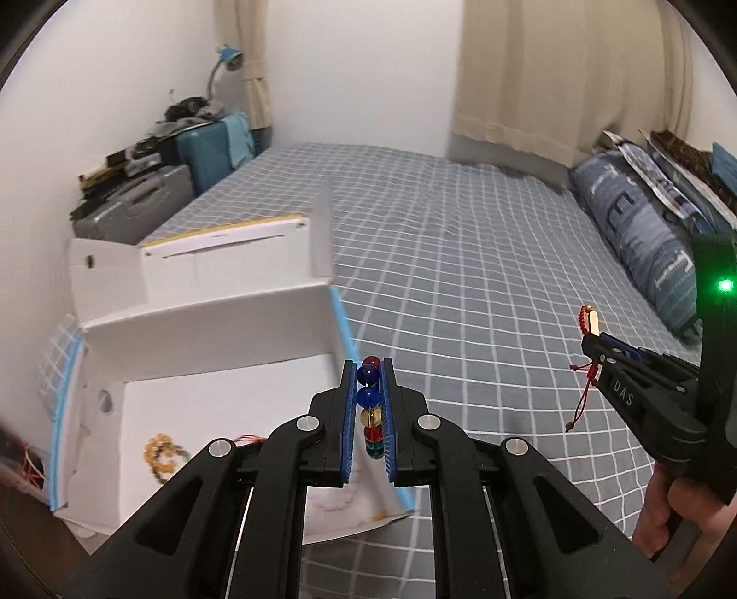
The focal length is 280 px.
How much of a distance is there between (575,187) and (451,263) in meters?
0.95

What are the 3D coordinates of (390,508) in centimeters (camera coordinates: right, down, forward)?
(2.3, 19.2, 21.3)

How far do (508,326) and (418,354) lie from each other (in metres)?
0.18

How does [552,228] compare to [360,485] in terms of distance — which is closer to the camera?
[360,485]

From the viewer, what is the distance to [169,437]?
0.26m

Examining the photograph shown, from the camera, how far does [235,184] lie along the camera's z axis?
2.916 ft

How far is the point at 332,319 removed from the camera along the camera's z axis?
318mm

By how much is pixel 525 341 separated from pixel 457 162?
0.94 m

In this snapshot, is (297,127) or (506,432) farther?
(297,127)

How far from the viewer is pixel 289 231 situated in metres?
0.49

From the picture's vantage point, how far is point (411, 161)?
104.3 centimetres

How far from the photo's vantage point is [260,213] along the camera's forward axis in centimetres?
74.0

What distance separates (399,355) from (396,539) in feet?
0.79

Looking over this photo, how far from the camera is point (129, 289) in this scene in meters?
0.36

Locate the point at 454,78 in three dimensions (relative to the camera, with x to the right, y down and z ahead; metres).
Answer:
(0.357, -0.909, 0.841)

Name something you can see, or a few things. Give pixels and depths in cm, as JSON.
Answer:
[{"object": "open white box", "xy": [221, 405], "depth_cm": 30.3}]

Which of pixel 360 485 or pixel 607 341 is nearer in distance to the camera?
pixel 607 341

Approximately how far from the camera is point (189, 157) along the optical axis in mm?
805
